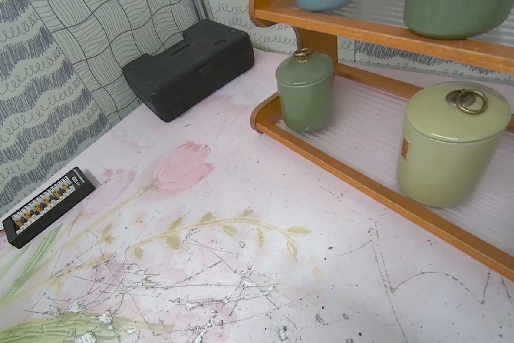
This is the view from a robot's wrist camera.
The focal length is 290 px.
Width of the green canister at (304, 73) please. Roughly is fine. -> That'd be about 3 inches.
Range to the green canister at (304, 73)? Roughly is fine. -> Looks like 14 inches.
